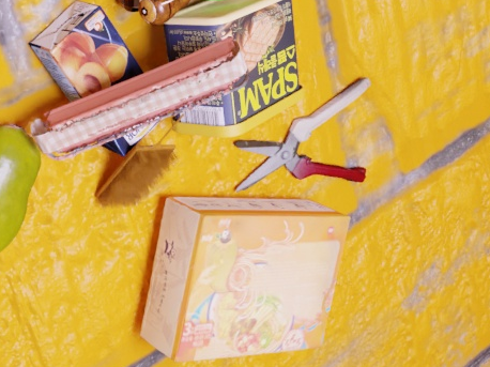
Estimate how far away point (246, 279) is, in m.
0.935
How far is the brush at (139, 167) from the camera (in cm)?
87.0
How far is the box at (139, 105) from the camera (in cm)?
80.5
